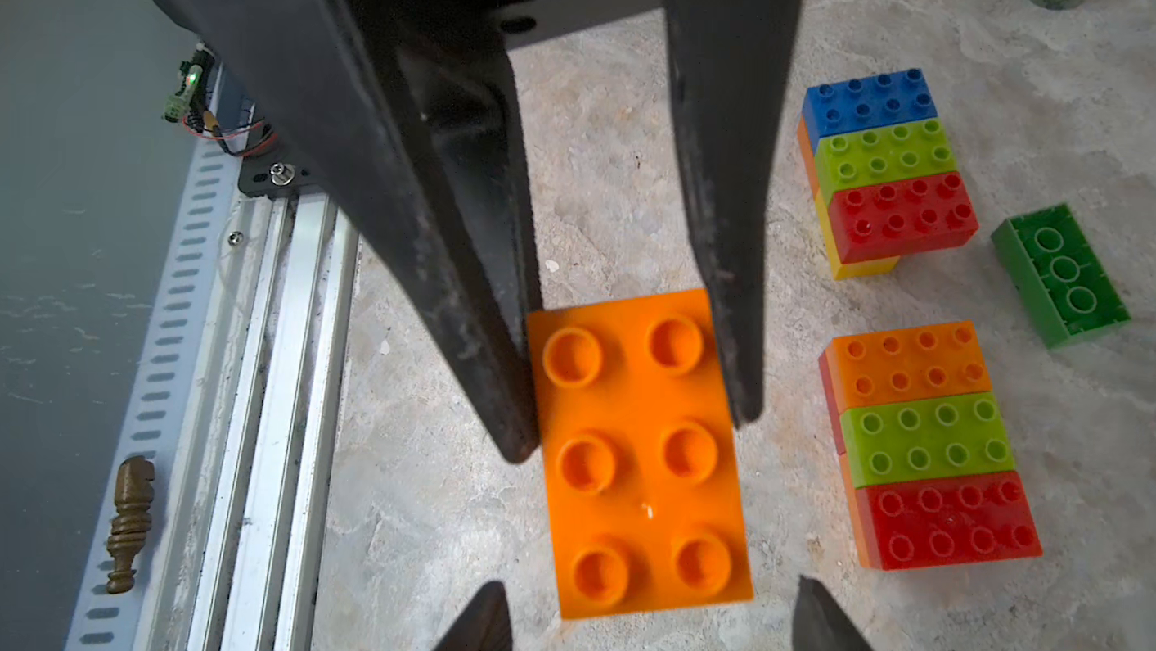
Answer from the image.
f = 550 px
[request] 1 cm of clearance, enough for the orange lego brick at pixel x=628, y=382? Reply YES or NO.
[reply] NO
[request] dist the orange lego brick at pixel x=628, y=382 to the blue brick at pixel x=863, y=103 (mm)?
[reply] 269 mm
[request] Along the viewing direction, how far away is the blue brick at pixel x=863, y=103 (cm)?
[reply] 30.4 cm
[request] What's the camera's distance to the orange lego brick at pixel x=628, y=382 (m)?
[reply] 0.094 m
